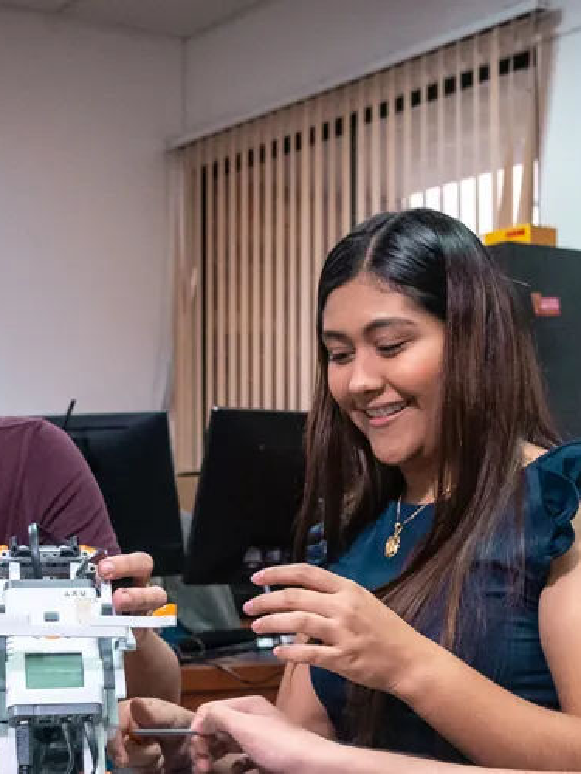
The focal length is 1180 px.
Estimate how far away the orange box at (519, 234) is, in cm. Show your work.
Edge pixels: (484, 234), (557, 236)
Real size ≈ 23.6 cm
Size in pixels = √((557 - 484)² + (236 - 234)²) = 73 px
Distance from the camera = focal length × real size / size in pixels = 1180 × 23.6 / 73 = 381.5 cm
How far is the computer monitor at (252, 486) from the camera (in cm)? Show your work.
Edge pixels: (261, 409), (235, 586)
Real size ≈ 40.1 cm
Size in pixels = √((261 - 235)² + (586 - 409)²) = 179 px
Distance from the camera = focal length × real size / size in pixels = 1180 × 40.1 / 179 = 264.3 cm
